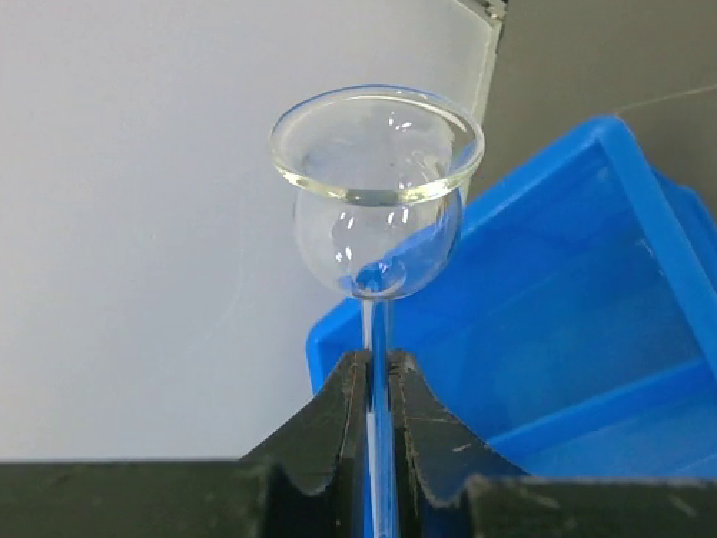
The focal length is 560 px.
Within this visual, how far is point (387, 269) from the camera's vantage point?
0.118m

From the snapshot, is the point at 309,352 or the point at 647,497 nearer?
the point at 647,497

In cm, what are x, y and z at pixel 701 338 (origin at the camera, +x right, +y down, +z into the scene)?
(10.2, 2.1, 16.1)

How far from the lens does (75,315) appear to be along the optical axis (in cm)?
26.9

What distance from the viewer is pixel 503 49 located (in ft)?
1.188

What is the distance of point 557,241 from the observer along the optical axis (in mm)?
261

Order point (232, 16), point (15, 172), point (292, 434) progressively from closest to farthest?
1. point (292, 434)
2. point (15, 172)
3. point (232, 16)

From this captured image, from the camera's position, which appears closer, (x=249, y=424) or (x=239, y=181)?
(x=239, y=181)

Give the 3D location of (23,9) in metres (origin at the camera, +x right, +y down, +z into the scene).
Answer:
(-0.141, -0.109, 0.242)

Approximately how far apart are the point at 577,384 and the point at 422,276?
7.22 inches

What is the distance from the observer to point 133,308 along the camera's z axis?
11.18 inches

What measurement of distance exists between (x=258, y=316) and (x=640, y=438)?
20.8cm

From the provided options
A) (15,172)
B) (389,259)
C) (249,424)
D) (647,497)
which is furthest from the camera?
(249,424)

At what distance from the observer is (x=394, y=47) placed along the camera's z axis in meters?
0.355

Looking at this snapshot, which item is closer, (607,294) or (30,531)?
(30,531)

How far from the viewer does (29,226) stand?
0.254m

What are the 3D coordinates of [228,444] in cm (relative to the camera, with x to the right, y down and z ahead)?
(-7.6, 10.3, 32.4)

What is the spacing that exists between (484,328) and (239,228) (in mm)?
148

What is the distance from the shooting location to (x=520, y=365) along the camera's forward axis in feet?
0.967

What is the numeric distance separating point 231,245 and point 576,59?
0.221 meters

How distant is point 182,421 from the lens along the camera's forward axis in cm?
30.6

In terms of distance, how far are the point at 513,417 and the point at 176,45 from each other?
0.254 meters

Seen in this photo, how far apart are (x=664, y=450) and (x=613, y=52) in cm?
20.6
